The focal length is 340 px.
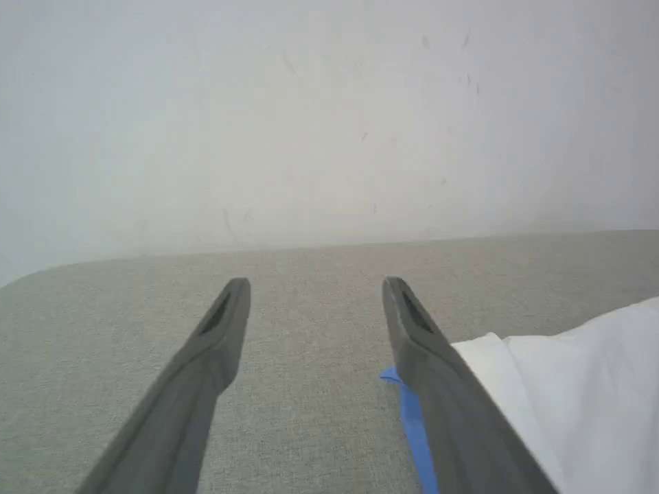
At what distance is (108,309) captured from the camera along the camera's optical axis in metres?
0.347

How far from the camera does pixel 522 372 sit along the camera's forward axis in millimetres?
218

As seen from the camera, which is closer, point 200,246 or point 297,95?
point 297,95

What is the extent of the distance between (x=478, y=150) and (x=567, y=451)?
501 millimetres

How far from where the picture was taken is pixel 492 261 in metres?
0.393

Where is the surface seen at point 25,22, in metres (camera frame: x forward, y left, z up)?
(0.382, 0.374, 0.276)

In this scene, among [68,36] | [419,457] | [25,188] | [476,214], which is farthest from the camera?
[476,214]

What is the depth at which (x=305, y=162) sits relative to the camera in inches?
21.55

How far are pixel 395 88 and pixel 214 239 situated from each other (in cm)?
39.5

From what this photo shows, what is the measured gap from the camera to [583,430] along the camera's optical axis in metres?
0.201

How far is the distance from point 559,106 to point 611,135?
148 mm

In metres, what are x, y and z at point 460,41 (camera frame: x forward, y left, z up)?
(0.477, -0.191, 0.301)

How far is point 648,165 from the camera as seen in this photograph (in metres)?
0.664

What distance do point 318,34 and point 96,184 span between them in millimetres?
403

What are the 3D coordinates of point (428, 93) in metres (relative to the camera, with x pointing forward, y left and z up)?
(0.514, -0.152, 0.238)

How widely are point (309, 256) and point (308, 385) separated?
189 millimetres

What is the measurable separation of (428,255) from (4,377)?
436 millimetres

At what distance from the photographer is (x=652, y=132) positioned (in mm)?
622

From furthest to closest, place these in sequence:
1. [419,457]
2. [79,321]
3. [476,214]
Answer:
[476,214] > [79,321] > [419,457]

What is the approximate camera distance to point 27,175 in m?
0.485

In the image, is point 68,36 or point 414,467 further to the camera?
point 68,36

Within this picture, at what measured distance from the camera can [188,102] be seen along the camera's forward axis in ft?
1.539

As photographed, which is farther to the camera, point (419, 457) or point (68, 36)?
point (68, 36)
